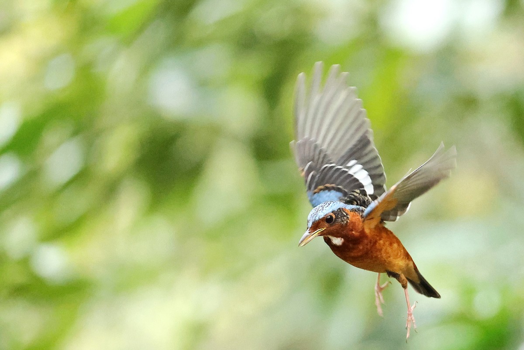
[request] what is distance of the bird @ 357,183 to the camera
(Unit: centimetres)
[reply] 59.2 cm
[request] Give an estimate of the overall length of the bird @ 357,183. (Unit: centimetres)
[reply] 17.0 cm
